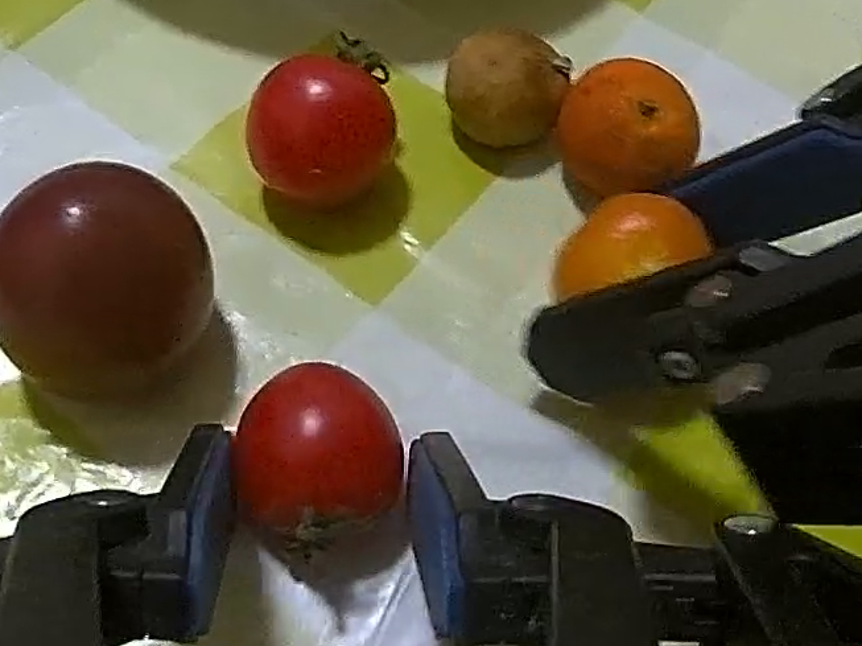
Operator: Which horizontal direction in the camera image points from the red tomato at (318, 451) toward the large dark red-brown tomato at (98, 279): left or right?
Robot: Left
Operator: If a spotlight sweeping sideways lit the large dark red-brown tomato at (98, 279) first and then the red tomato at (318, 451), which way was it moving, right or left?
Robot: Right
